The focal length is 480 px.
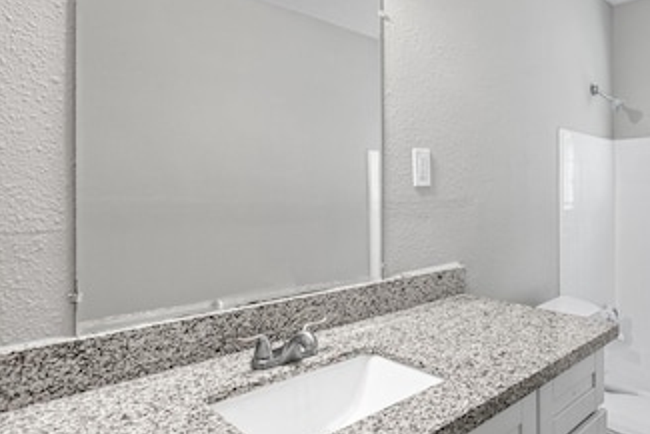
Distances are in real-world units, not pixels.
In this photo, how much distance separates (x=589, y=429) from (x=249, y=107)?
1189 millimetres

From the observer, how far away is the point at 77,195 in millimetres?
1009

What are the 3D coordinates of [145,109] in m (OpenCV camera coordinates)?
(-0.34, -0.22, 1.07)

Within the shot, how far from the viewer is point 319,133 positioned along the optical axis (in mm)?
1330

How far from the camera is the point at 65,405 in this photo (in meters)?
0.94

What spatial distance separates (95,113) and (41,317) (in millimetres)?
379

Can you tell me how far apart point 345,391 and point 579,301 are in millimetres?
1425

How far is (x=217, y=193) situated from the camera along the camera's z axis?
1.17 m

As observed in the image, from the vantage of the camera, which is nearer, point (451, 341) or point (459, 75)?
point (451, 341)

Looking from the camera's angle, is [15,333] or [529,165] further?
[529,165]

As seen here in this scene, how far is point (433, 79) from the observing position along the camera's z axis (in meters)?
1.58

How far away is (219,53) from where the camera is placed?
116 cm

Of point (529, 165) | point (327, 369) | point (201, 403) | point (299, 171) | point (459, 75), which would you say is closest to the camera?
point (201, 403)

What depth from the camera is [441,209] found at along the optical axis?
1609 millimetres

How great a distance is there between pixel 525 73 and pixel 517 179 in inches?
18.6

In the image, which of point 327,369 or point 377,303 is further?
point 377,303

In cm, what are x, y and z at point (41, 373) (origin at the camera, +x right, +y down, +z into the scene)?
(-46, 26, 96)

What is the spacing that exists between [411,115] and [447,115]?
182 millimetres

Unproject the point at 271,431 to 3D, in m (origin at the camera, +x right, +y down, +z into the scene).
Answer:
(-0.09, 0.42, 1.01)

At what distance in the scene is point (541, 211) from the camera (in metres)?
2.03

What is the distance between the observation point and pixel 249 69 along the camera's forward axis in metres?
1.21

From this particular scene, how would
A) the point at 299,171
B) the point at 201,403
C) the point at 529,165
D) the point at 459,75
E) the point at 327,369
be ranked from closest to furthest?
the point at 201,403 → the point at 327,369 → the point at 299,171 → the point at 459,75 → the point at 529,165

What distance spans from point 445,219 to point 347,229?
1.39 feet
